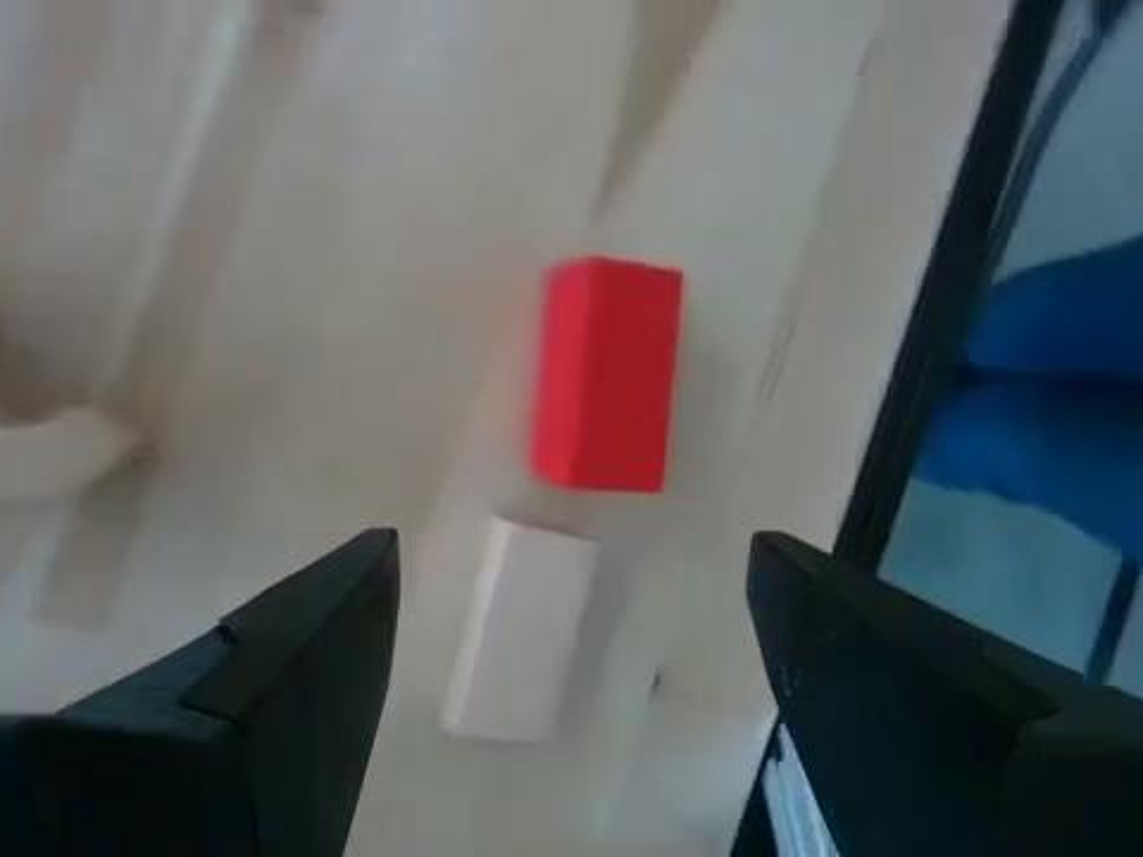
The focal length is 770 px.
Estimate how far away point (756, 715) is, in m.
0.26
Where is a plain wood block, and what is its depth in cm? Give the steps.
Position in the image: (541, 563)
Edges: (494, 739), (547, 531)
Apparent size = sqrt((547 - 494)^2 + (739 - 531)^2) = 215 px
Physical size ≈ 6.2 cm
Depth = focal length * physical size / apparent size = 770 * 6.2 / 215 = 22.2 cm
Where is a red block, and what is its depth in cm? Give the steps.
Position in the image: (610, 298)
Edges: (596, 488), (617, 260)
Apparent size = sqrt((617 - 596)^2 + (488 - 260)^2) = 229 px
Physical size ≈ 5.9 cm
Depth = focal length * physical size / apparent size = 770 * 5.9 / 229 = 19.8 cm
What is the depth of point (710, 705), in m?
0.26
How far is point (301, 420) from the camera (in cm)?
20.6
